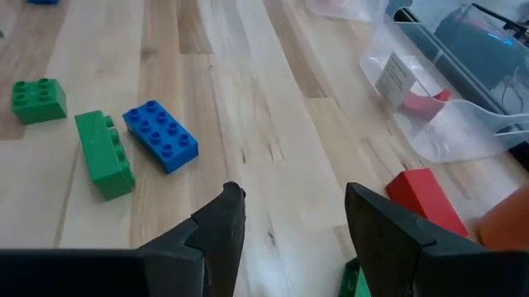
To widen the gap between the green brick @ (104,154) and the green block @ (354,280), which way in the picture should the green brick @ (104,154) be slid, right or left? left
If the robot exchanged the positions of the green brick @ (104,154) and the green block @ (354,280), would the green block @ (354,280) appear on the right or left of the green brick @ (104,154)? left
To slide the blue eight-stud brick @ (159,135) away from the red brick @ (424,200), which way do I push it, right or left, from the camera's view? left
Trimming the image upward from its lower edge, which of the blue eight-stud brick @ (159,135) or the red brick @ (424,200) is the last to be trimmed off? the blue eight-stud brick
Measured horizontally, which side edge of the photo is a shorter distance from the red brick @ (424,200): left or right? right
